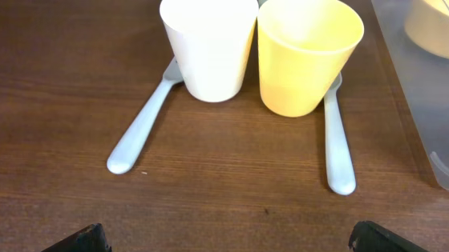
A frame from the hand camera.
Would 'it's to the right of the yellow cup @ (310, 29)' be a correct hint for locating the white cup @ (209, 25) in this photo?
no
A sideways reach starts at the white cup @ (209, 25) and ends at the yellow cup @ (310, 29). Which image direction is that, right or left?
right
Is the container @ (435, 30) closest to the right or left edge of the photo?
right
